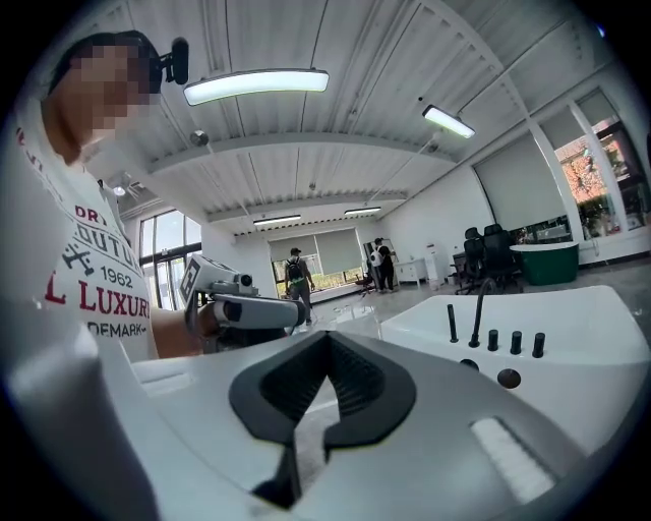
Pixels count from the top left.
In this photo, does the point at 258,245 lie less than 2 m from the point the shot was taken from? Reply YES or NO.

NO

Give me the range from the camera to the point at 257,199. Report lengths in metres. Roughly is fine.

About 2.96 m from the camera.

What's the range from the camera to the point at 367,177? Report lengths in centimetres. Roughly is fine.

It's 309 cm away.

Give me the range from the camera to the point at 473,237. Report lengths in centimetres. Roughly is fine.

It's about 194 cm away.

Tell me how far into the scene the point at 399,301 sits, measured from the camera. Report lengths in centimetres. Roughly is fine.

It's roughly 325 cm from the lens.

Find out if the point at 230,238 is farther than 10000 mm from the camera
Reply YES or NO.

NO

